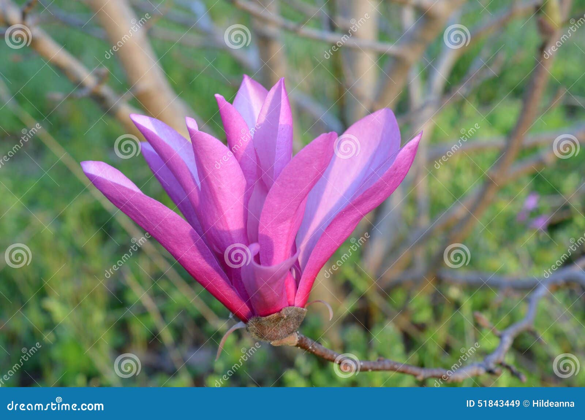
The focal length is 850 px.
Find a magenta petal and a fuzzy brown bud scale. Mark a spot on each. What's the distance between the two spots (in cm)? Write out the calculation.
Magenta petal: pixel (354, 217), depth: about 28.5 cm
Fuzzy brown bud scale: pixel (277, 326), depth: about 29.9 cm
Difference in the image plane: about 4.6 cm
Depth difference = 29.9 - 28.5 = 1.4 cm
Distance = sqrt(difference in the image plane^2 + depth difference^2) = sqrt(4.6^2 + 1.4^2) = 4.8 cm
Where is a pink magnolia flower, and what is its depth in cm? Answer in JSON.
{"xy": [259, 197], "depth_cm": 29.8}
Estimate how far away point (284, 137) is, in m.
0.291
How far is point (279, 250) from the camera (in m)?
0.290
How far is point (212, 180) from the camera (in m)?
0.282
